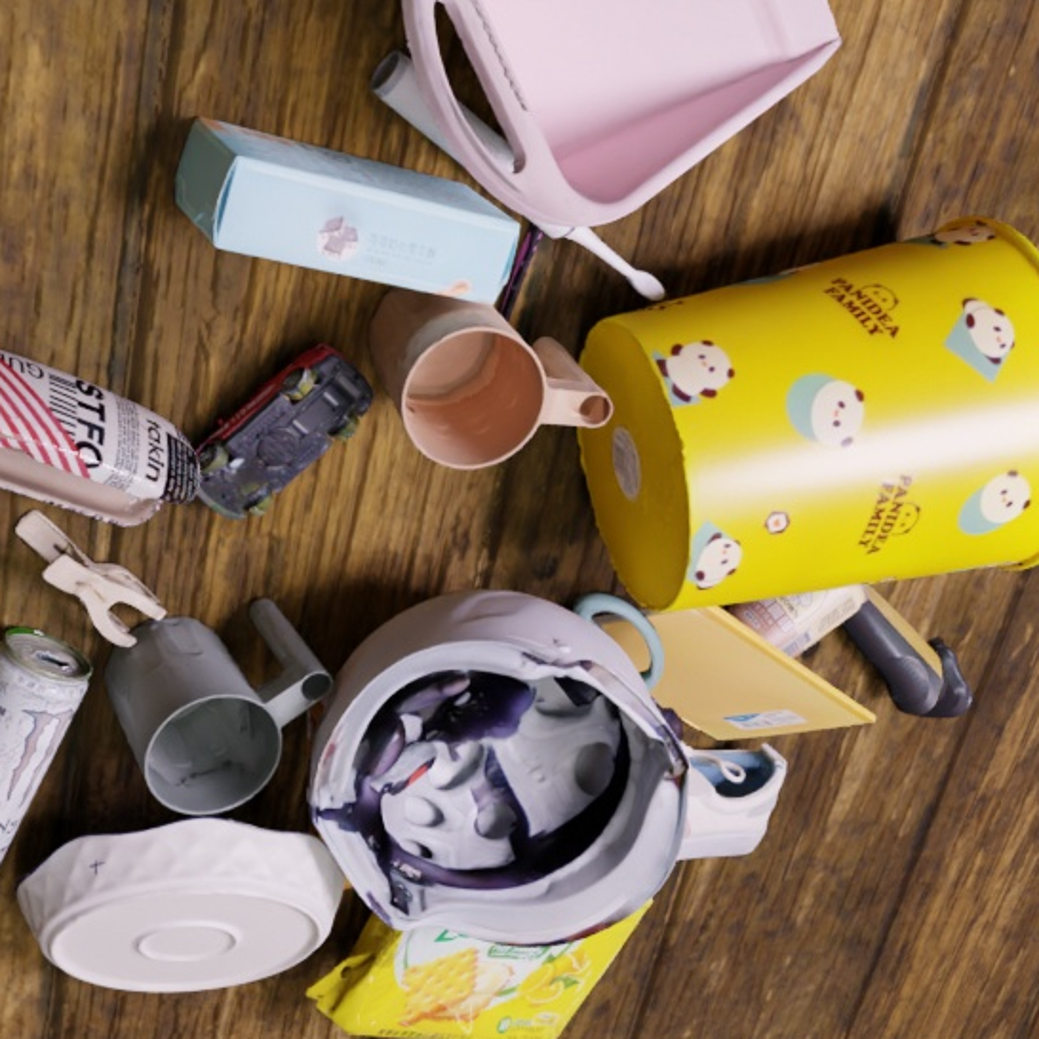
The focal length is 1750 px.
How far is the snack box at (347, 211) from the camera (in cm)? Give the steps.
Opposite edges: (176, 174), (514, 258)
True size ≈ 19.0 cm
Apparent size = √((514 - 176)² + (258 - 174)²) = 348 px
Depth = focal length · true size / apparent size = 1750 · 19.0 / 348 = 95.5 cm
